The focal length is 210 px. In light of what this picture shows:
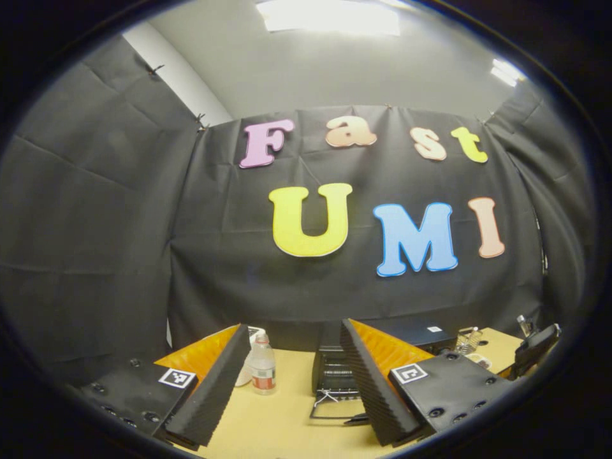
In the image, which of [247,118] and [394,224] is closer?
[394,224]

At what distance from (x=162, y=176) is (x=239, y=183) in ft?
1.380

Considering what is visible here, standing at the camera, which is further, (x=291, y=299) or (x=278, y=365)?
(x=291, y=299)

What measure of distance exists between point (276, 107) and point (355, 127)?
1.677 metres

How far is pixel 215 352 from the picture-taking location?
90 mm

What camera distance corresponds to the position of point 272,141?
1.037 metres

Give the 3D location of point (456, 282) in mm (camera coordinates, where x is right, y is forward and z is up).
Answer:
(630, 647, -237)

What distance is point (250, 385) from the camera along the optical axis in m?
0.416

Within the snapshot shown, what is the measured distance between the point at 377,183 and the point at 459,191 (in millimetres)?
447

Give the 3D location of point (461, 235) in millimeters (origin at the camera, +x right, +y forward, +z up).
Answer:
(686, 706, -24)

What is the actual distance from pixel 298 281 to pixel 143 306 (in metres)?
0.675

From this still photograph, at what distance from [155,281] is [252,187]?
67.7 centimetres

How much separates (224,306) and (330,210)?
25.56 inches

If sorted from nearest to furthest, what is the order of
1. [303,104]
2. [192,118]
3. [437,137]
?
[437,137], [192,118], [303,104]

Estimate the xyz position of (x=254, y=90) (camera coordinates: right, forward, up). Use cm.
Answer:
(-55.7, 183.7, 189.6)

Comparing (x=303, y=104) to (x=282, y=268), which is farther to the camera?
(x=303, y=104)

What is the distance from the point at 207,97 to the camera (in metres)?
1.696

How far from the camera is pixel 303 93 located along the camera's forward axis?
1.873 metres

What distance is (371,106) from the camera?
3.390ft

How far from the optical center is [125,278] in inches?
21.35

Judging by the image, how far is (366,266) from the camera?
2.440 feet

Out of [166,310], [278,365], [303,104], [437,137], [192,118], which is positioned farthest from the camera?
[303,104]

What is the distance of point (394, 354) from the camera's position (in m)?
0.083
